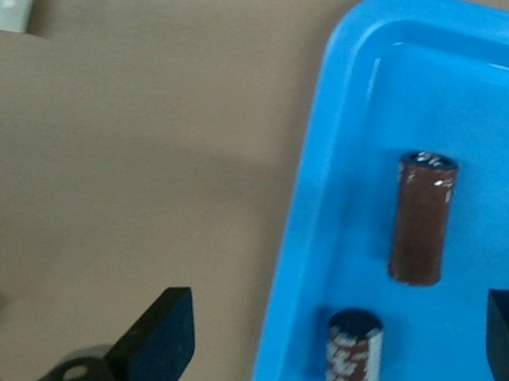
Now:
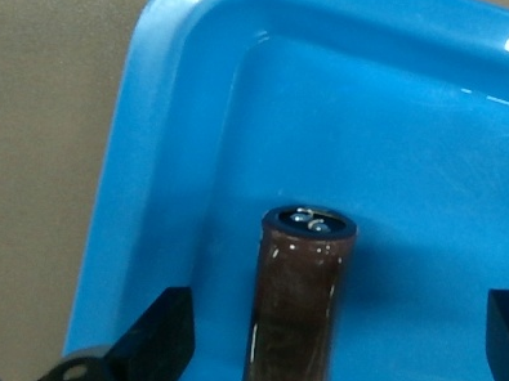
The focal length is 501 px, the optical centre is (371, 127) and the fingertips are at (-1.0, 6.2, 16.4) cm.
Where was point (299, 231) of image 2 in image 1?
[424, 165]
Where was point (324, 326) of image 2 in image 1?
[441, 224]
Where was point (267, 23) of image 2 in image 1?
[402, 36]
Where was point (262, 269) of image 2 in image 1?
[402, 189]
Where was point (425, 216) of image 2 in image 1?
[501, 157]
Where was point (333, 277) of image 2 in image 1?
[446, 193]
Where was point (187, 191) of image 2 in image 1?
[351, 142]
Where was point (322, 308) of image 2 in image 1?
[441, 212]
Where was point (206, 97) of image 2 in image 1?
[363, 83]
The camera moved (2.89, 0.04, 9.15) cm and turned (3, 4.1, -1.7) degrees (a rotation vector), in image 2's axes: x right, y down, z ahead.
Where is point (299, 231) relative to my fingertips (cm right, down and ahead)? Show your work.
In image 1: (424, 165)
Lens distortion: small
Without the rotation = (424, 165) rotated by (-3, -4.1, 1.7) degrees = (387, 192)
Shift in x = 387 - 299 = 88 px
Pixels from centre = 387 - 371 = 16 px
Depth = (focal length · move right - pixels from centre · move ahead) / shift = (501 · 2.89 - 16 · 9.15) / 88 = (1447.89 - 146.4) / 88 = 1301.49 / 88 = 14.8 cm
Right of the camera = (x - centre x) · depth / focal length = (299 - 371) · 14.8 / 501 = -2.1 cm
Down from the camera = (y - centre y) · depth / focal length = (231 - 127) · 14.8 / 501 = 3.1 cm
From the fingertips = (right, down, depth) - fingertips = (-2.1, 3.1, 14.8) - (-1.0, 6.2, 16.4) = (-1.1, -3.1, -1.6) cm
Between the fingers? no
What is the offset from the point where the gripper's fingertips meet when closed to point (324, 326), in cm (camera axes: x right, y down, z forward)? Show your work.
In image 1: (441, 224)
Lens distortion: small
Without the rotation = (441, 224) rotated by (-3, -4.1, 1.7) degrees = (402, 252)
Shift in x = 402 - 324 = 78 px
Pixels from centre = 402 - 371 = 31 px
Depth = (focal length · move right - pixels from centre · move ahead) / shift = (501 · 2.89 - 31 · 9.15) / 78 = (1447.89 - 283.65) / 78 = 1164.24 / 78 = 14.9 cm
Right of the camera = (x - centre x) · depth / focal length = (324 - 371) · 14.9 / 501 = -1.4 cm
Down from the camera = (y - centre y) · depth / focal length = (326 - 127) · 14.9 / 501 = 5.9 cm
From the fingertips = (right, down, depth) - fingertips = (-1.4, 5.9, 14.9) - (-1.0, 6.2, 16.4) = (-0.4, -0.3, -1.5) cm
Between the fingers? yes
